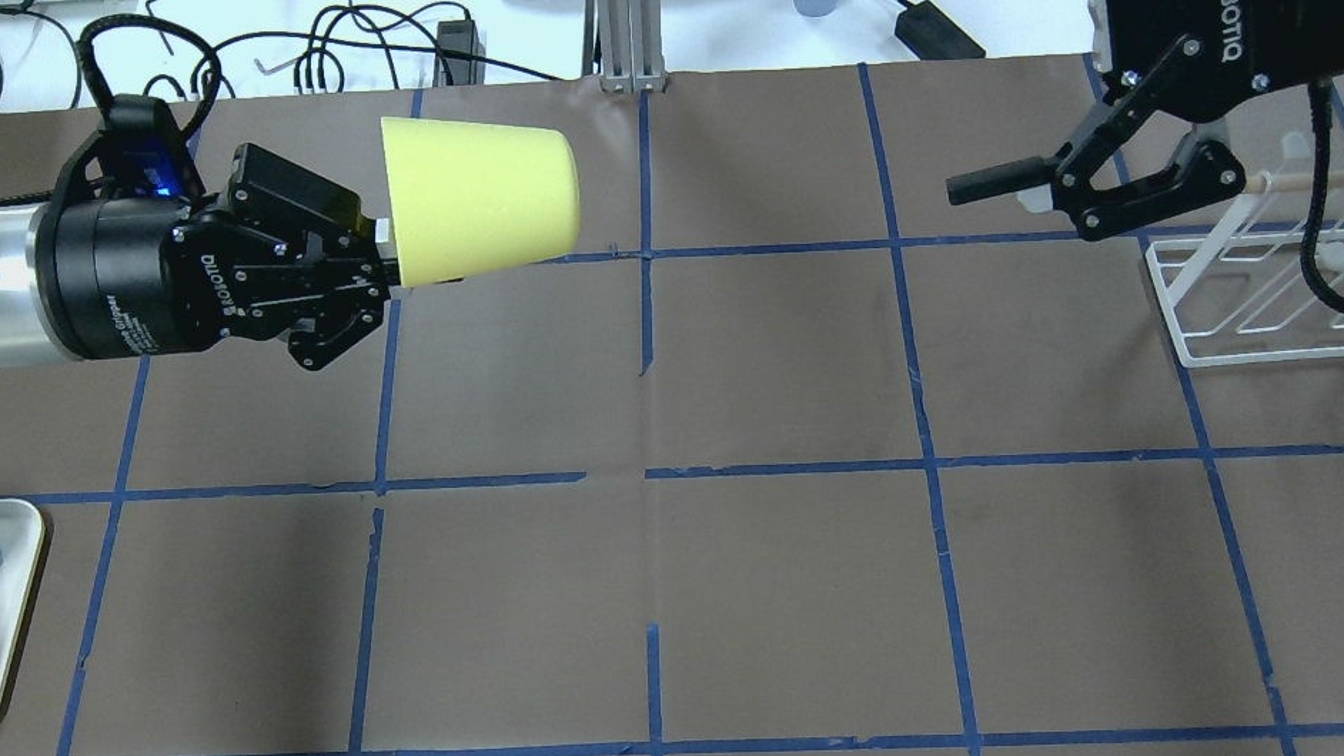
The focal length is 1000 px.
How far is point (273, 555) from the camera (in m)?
0.87
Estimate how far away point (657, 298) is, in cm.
95.9
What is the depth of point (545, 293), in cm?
97.0
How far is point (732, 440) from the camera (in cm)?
89.5
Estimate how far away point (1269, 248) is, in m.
0.93
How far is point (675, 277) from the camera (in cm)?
96.9
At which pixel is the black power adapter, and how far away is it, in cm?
(922, 26), 116.4 cm
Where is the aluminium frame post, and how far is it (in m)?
(631, 44), 1.005 m
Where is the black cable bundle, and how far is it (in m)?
(457, 53), 1.190 m
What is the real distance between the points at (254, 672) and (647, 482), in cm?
36.7
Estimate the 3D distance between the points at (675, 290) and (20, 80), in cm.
90.5
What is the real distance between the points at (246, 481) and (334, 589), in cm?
14.0
